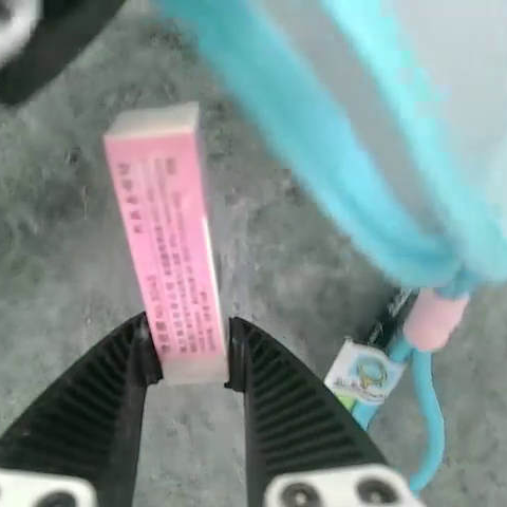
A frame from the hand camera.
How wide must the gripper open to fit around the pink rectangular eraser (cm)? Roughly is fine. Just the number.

2

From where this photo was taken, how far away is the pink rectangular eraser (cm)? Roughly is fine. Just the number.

11

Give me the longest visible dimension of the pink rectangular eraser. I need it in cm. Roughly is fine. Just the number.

7

